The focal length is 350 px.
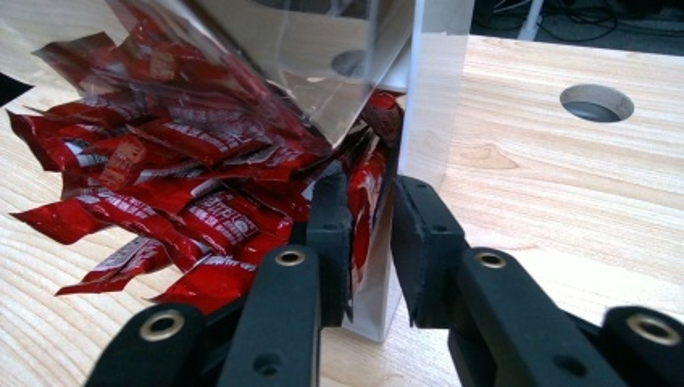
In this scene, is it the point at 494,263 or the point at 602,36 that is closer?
the point at 494,263

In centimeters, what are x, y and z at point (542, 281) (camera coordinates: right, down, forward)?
(10.8, 4.7, 18.6)

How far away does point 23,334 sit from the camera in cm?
20.5

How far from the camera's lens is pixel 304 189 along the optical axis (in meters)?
0.094

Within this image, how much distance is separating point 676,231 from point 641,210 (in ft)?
0.061

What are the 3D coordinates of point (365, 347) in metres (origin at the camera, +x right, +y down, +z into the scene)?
(0.013, 0.077, 0.176)

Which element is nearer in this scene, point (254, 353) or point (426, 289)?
point (254, 353)

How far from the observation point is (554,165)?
236 mm

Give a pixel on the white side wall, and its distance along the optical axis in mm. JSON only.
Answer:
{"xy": [386, 282], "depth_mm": 145}

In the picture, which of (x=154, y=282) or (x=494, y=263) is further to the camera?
(x=154, y=282)

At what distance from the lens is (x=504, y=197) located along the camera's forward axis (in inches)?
8.83

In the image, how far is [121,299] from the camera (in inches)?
8.34

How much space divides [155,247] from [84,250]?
6.79 inches

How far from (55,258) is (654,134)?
1.392ft

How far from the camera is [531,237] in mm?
204

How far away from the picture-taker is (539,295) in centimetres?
6.2

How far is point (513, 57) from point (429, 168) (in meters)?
0.231

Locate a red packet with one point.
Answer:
[365,200]

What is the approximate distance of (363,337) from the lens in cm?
17.9
